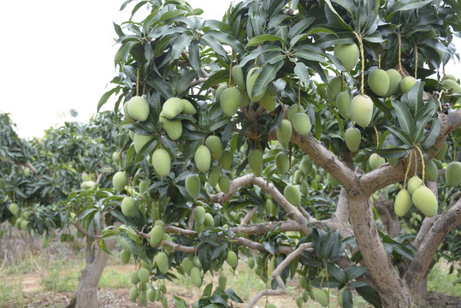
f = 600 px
What's the distance to the unripe mango @ column 362, row 109 from the camera position (m)? Format: JSON
=> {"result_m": 1.94}
So how far away from us is the mango @ column 251, row 84 in this picture (m)? Format: JSON
=> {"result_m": 1.90}
What's the range from the camera to the green leaf @ column 263, row 39 (m)? Format: JSON
=> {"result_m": 1.87}
How far off is the surface at column 164, row 124 from whoever took this picture (m)? Format: JSON
=> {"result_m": 2.07}
So how far away from us is the surface at column 220, row 47 in this picture (m)? Format: JSON
=> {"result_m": 2.03}
